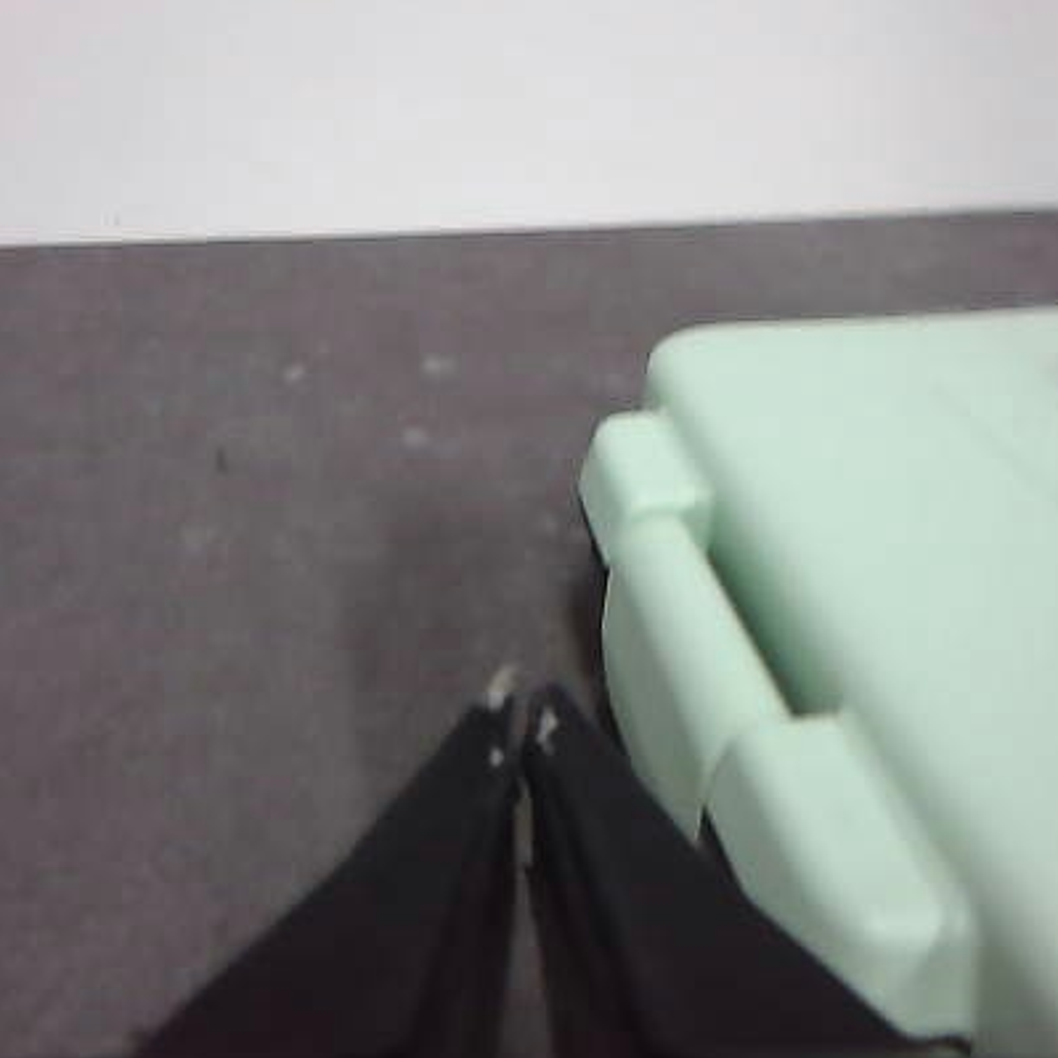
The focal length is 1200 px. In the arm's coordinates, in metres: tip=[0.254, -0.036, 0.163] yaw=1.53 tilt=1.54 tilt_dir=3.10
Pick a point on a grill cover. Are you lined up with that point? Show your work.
Grill cover: at (982, 600)
Going straight down, the gripper lands: below the picture
Error right in the picture ≈ 0.090 m
Error up in the picture ≈ 0.094 m
Picture right, in the arm's axes = (cos(yaw), sin(yaw)) = (cos(1.53), sin(1.53)) = (0.041, 0.999)
Picture up, in the arm's axes = (-sin(yaw), cos(yaw)) = (-0.999, 0.041)
Move = error right × picture right + error up × picture up = 0.090 × (0.041, 0.999) + 0.094 × (-0.999, 0.041) = (-0.090, 0.094) m
New position = tip + move = (0.254, -0.036) + (-0.090, 0.094) = (0.164, 0.058) m
Length of the move = √((-0.090)² + 0.094²) = 0.130 m
Lined up (within 0.02 m)? 0.130 ≥ 0.02, so no
